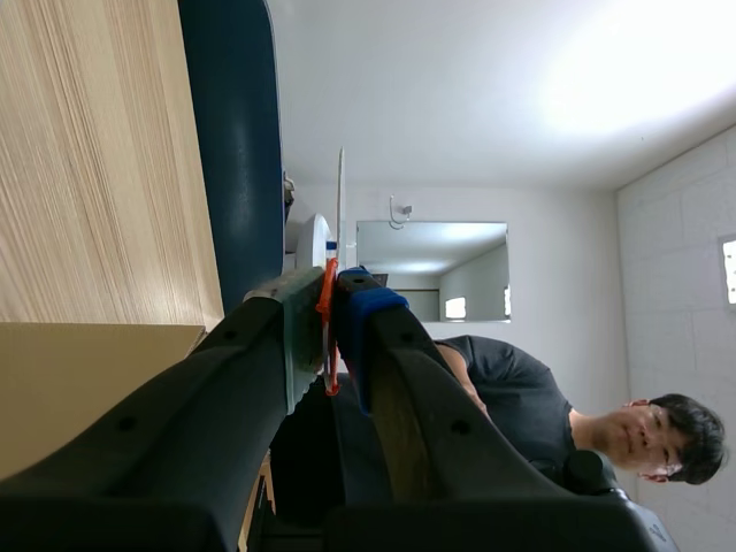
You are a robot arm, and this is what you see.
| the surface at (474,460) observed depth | 0.2 ft |
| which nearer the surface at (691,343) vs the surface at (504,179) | the surface at (691,343) |
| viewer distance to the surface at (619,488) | 3.0 ft |
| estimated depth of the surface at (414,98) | 6.1 ft |
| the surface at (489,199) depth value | 9.4 ft |
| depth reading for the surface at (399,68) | 5.4 ft |
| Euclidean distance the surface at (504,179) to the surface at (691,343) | 4.3 ft |
